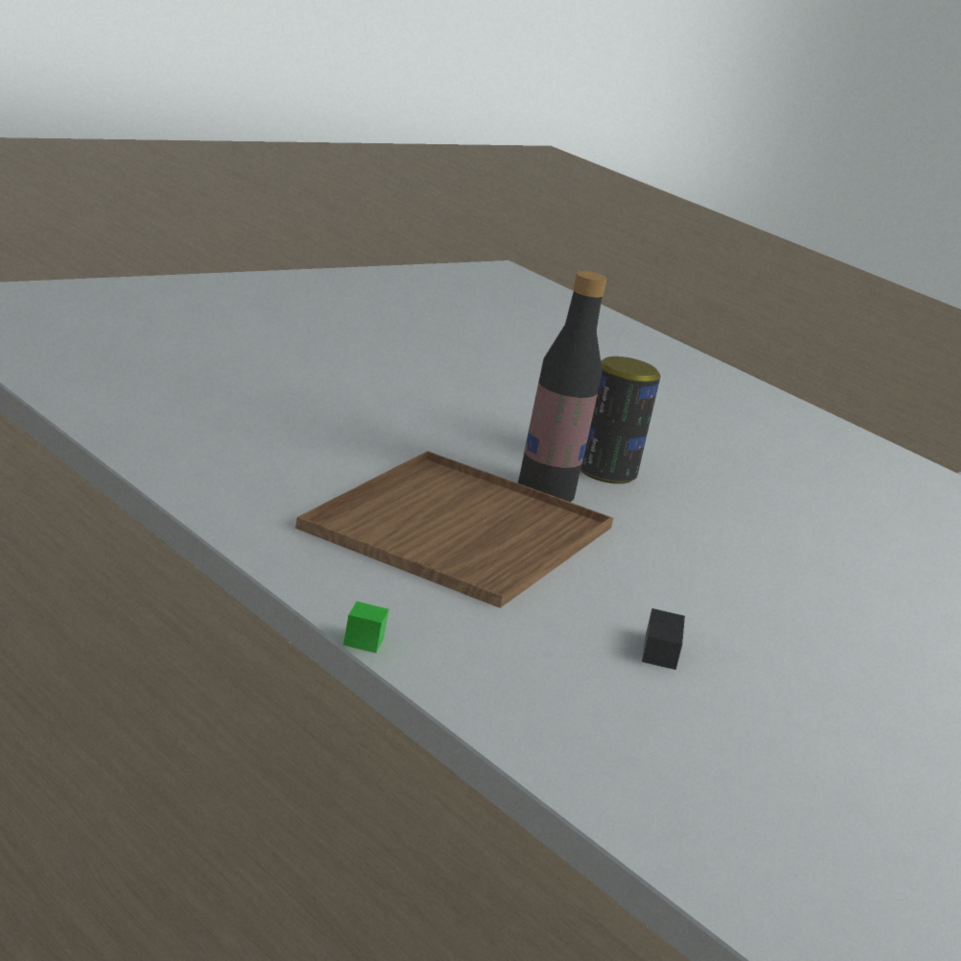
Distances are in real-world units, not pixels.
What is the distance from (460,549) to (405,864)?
104.3 cm

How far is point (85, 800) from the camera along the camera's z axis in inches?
100.44

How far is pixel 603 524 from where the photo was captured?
173.1 cm

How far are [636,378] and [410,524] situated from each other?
31.2cm

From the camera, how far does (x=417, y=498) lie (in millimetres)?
1728

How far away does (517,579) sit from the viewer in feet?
5.229

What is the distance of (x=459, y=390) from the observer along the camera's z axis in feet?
6.757

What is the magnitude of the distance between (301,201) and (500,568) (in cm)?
464.0

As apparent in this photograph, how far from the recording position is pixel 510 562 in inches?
64.02

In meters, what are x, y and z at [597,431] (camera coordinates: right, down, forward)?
(0.122, -0.051, 1.854)

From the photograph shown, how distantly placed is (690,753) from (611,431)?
549mm

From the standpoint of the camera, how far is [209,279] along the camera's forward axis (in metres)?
2.288

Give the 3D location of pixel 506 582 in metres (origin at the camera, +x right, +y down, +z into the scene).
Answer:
(0.024, 0.091, 1.584)

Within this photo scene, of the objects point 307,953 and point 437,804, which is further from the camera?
point 437,804

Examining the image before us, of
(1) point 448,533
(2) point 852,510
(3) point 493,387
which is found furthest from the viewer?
(3) point 493,387

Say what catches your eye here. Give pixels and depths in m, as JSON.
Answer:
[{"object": "tray", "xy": [457, 527], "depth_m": 1.680}, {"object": "bottle", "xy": [566, 396], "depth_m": 1.744}]

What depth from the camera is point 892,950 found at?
116.7cm

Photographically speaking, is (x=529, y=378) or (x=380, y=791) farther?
(x=380, y=791)
